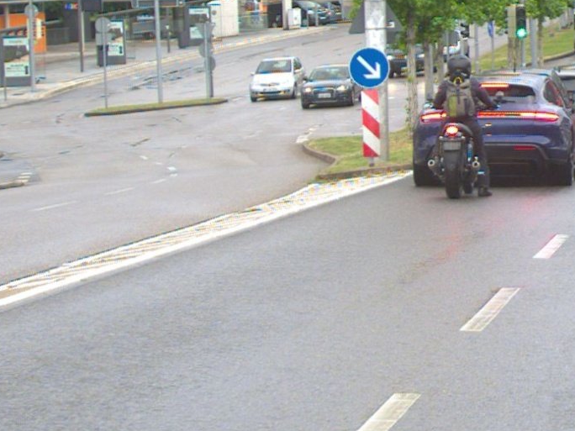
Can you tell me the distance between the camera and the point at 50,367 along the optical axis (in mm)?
13966

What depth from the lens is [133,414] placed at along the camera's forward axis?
1232 centimetres

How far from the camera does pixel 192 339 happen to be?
15.5 m

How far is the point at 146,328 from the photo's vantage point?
1601cm

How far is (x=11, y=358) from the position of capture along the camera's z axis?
48.0 ft

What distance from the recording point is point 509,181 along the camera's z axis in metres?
32.4

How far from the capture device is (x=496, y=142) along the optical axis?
32170 millimetres
